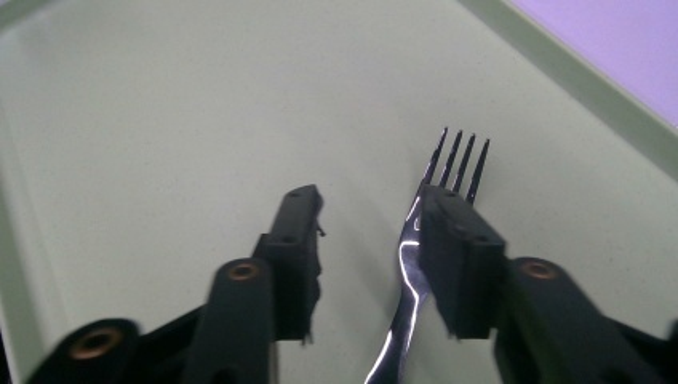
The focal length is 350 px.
Which is at a greater distance from the camera, the spot at (333,344) or the spot at (298,269)? Tell me briefly.
The spot at (333,344) is further away.

Calculate the distance from the spot at (333,344) to the spot at (195,196). Tell me briefly.
~9.4 cm

What is the distance between the spot at (507,312) and the spot at (248,274), measured point to point? Tell me briefly.
It's about 5.2 cm.

How far is the spot at (590,21) from me, looking through this camera? Tell me briefly.
Around 17.7 cm.

Please report the distance between the lens and the spot at (507,312). Tell me briefly.
About 6.8 cm.

Report the depth value at the spot at (195,196). Tell me briefly.
The camera is 16.7 cm from the spot at (195,196).

